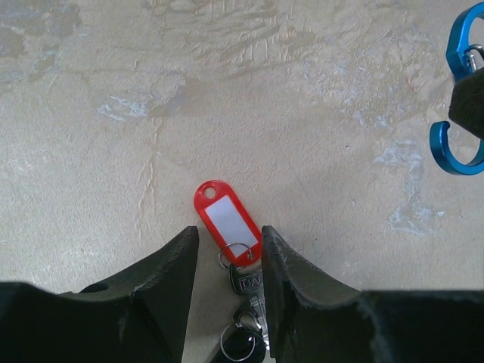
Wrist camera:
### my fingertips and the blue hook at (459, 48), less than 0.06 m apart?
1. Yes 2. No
2

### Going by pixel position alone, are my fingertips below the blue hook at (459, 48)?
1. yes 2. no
1

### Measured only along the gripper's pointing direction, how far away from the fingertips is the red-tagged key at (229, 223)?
7 mm

